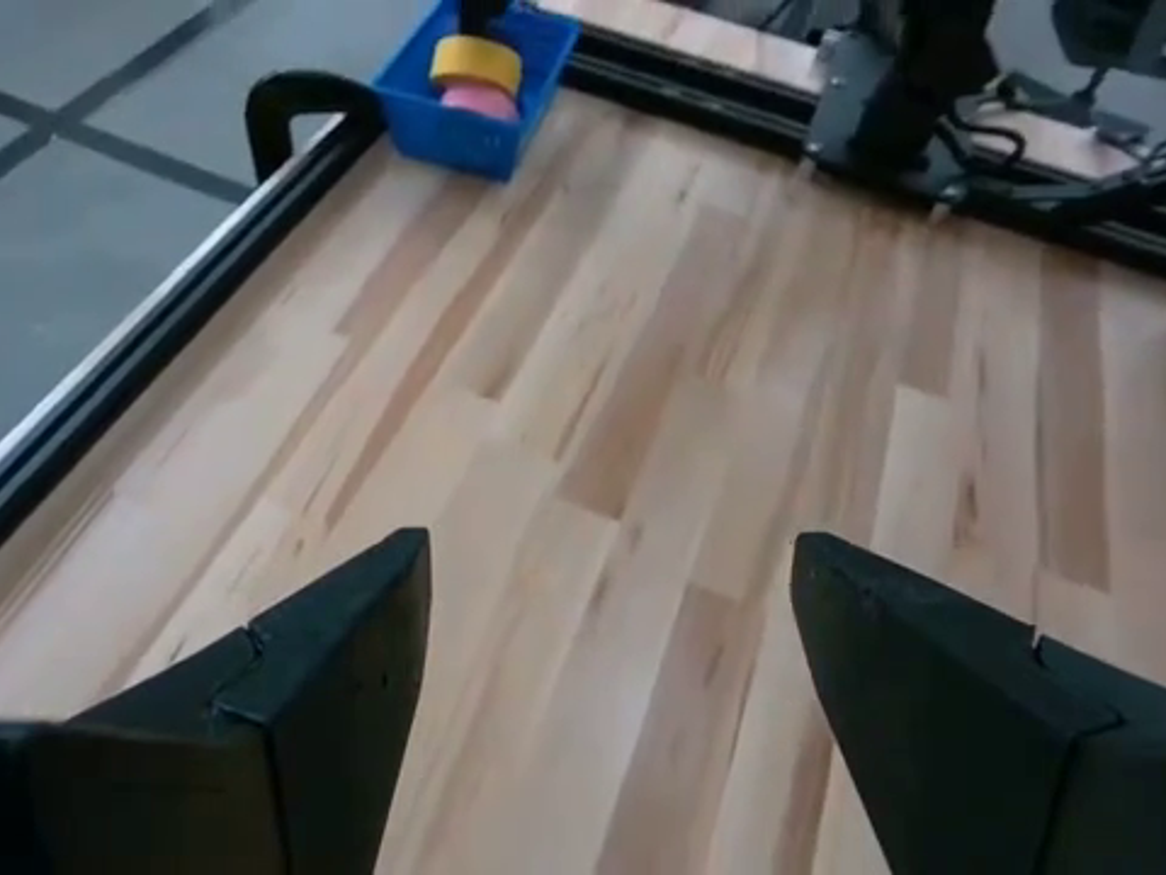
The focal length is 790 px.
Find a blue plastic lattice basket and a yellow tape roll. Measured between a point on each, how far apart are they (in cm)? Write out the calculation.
Blue plastic lattice basket: at (477, 144), depth ≈ 56.4 cm
Yellow tape roll: at (472, 59), depth ≈ 55.3 cm
Gap across the image ≈ 5.6 cm
Depth gap = 56.4 - 55.3 = 1.1 cm
Straight-line distance = √(gap across the image² + depth gap²) = √(5.6² + 1.1²) = 5.7 cm
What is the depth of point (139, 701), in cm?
6.2
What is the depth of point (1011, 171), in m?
0.630
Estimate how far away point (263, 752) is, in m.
0.057
